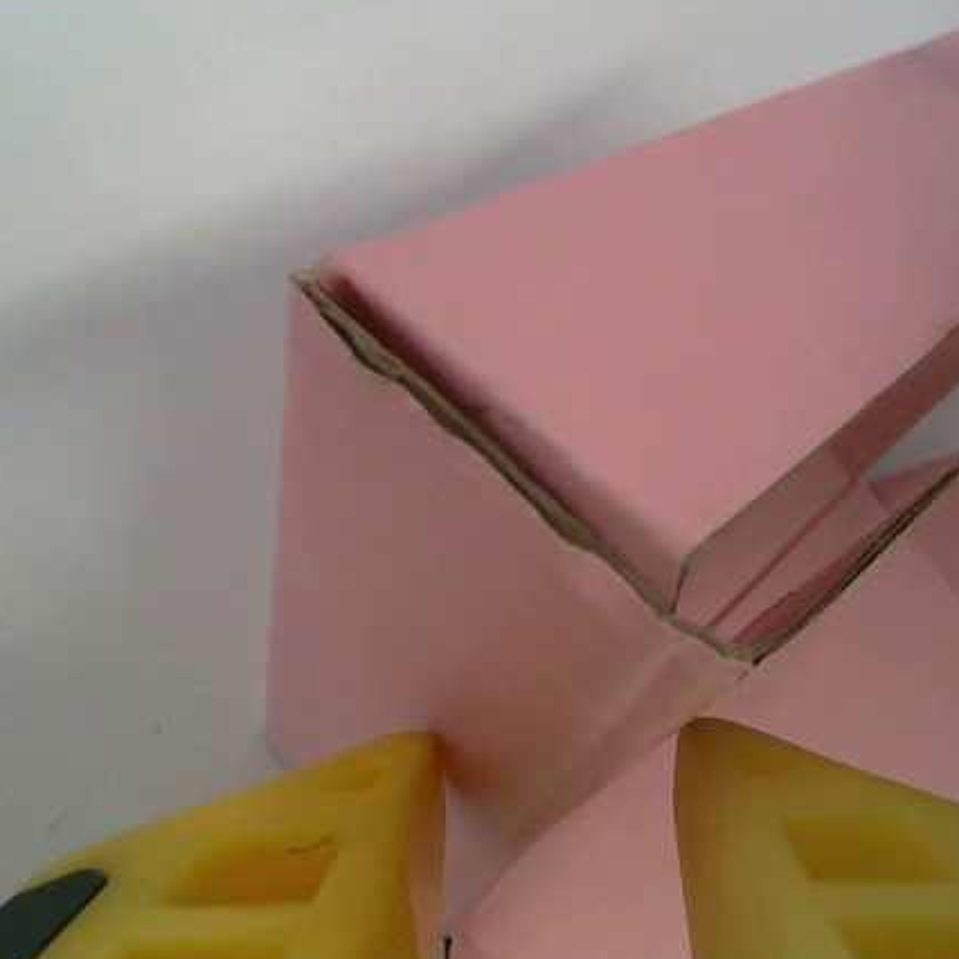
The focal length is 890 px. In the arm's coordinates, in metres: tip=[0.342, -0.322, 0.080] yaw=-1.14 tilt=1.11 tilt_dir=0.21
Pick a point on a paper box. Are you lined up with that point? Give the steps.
Paper box: pixel (593, 401)
Spot straight below the gripper: (547, 773)
Gap right in the image ≈ -0.014 m (measured in the arm's xy plane; from this camera angle, the point appears right of the landing spot)
Gap up in the image ≈ 0.018 m
Image right, in the arm's axes = (cos(yaw), sin(yaw)) = (cos(-1.14), sin(-1.14)) = (0.418, -0.909)
Image up, in the arm's axes = (-sin(yaw), cos(yaw)) = (0.909, 0.418)
Move = gap right × image right + gap up × image up = -0.014 × (0.418, -0.909) + 0.018 × (0.909, 0.418) = (0.011, 0.020) m
Target = tip + move = (0.342, -0.322) + (0.011, 0.020) = (0.353, -0.302) m
Length of the move = √(0.011² + 0.020²) = 0.023 m
Lined up (within 0.02 m)? 0.023 ≥ 0.02, so no
